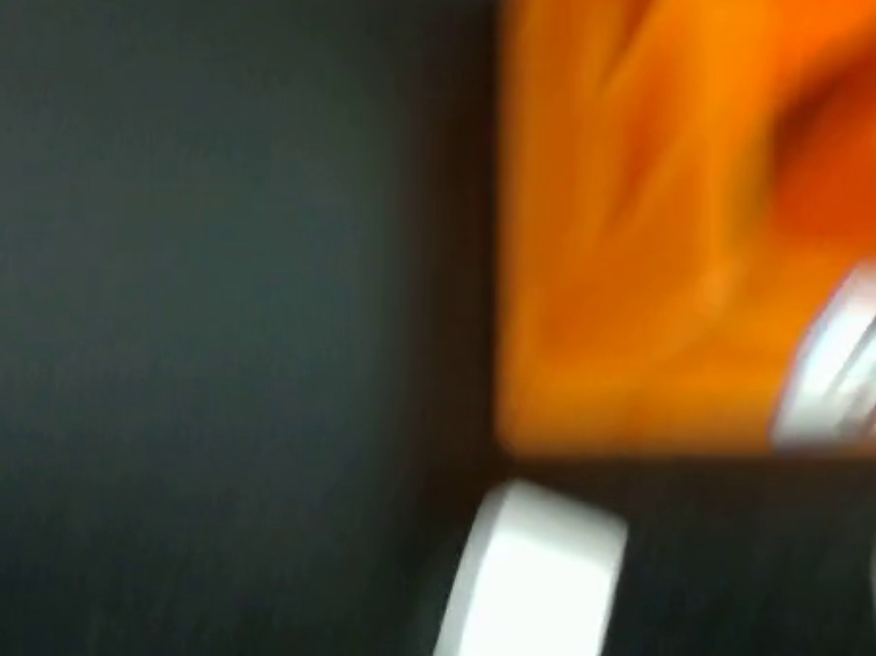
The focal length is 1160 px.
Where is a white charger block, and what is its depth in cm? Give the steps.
Pixel: (544, 554)
Edges: (460, 563), (609, 605)
Size in the image = √((609 − 460)² + (605 − 563)²) = 155 px
Actual size ≈ 4.1 cm
Distance = focal length × actual size ÷ size in the image = 1160 × 4.1 ÷ 155 = 30.7 cm
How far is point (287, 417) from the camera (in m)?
0.319
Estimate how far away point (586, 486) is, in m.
0.345
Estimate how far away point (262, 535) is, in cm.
30.8
